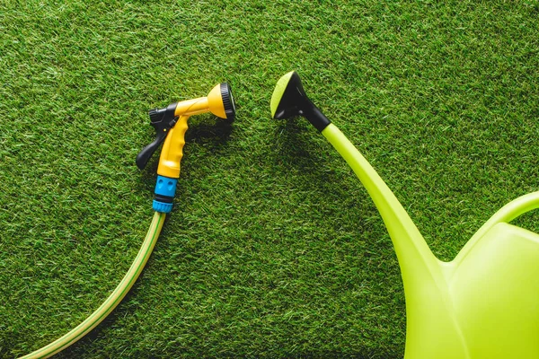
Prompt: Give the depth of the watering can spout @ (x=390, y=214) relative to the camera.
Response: Roughly 0.692 m.

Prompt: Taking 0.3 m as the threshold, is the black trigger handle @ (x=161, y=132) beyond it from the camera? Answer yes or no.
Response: Yes.

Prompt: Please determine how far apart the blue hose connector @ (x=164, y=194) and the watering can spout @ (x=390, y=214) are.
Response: Roughly 0.312 m.

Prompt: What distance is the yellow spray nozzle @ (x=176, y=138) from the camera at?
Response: Roughly 0.731 m.

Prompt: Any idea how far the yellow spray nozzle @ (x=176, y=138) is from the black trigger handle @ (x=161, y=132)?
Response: Roughly 0.023 m.

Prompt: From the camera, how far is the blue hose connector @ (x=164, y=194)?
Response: Roughly 0.730 m.

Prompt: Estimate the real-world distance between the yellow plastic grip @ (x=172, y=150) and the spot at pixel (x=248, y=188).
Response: Roughly 0.124 m.

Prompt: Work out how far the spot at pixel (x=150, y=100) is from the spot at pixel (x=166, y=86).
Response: Roughly 0.032 m.

